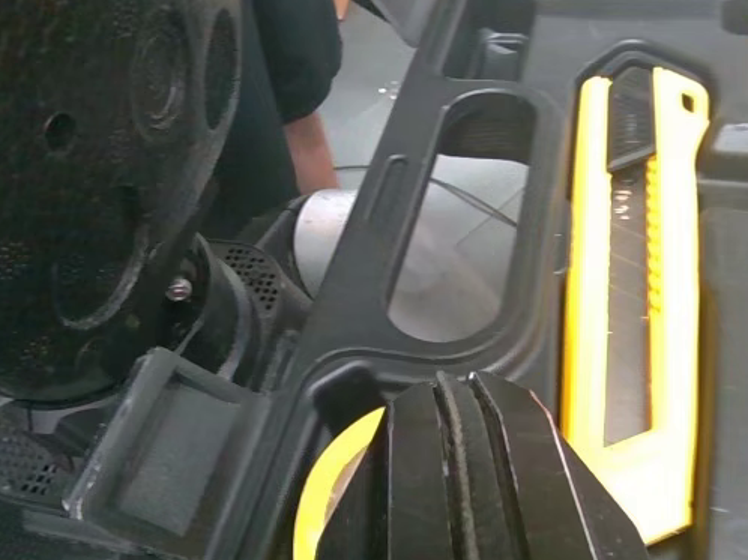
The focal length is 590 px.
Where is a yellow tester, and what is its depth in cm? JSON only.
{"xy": [646, 469], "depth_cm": 10.9}
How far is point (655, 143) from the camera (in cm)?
15.1
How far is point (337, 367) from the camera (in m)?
0.116
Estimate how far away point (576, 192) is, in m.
0.149
